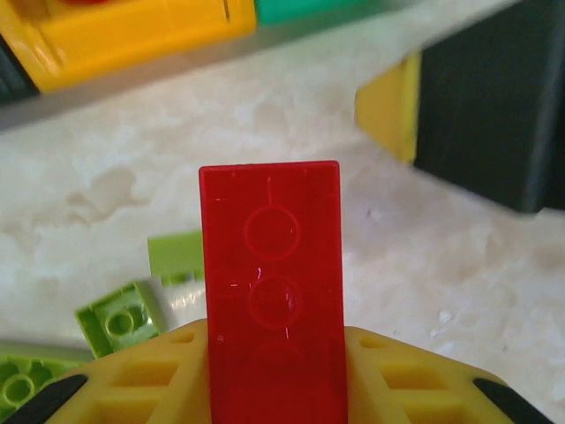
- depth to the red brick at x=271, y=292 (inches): 3.2
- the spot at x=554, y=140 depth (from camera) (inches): 3.6
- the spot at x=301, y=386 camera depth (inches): 3.2
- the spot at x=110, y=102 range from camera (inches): 8.2
